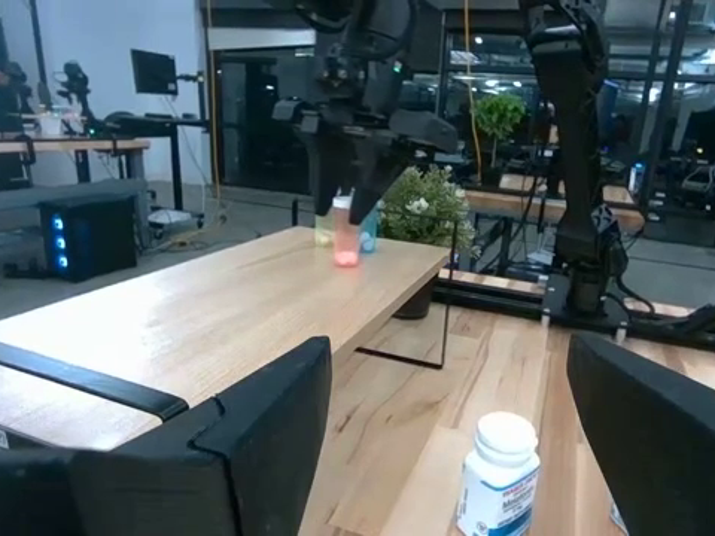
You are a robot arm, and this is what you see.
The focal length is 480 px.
the surface at [189, 280] depth (from camera): 0.392 metres.
depth margin the surface at [700, 197] over the surface at [405, 480]: 1.637 metres.
the surface at [577, 483] distance to camera: 0.382 metres.
farther from camera (the surface at [699, 106] vs the surface at [595, 474]): The surface at [699, 106].
camera depth of the surface at [180, 167]: 4.116 metres.
line length the surface at [699, 106] to the surface at [577, 483]: 4.792 metres.
